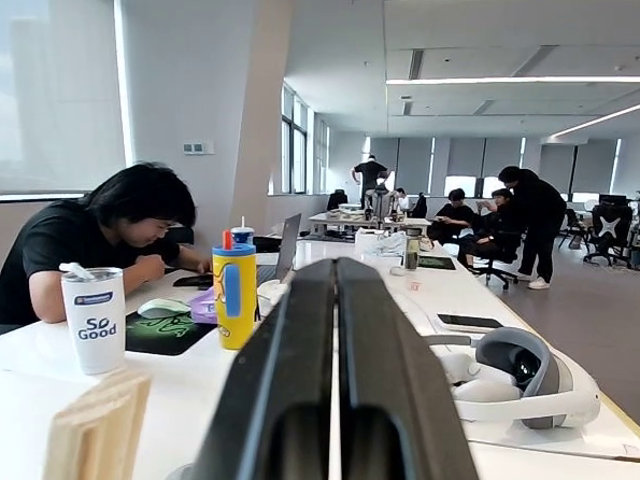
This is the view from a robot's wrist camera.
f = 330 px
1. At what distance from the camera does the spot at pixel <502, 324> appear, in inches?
31.6in
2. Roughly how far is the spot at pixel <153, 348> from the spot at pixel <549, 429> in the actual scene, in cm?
68.5cm
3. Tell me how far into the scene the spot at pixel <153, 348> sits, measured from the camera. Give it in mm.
647mm
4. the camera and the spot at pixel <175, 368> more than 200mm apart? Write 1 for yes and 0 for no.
1
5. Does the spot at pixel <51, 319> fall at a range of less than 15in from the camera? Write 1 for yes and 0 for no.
0
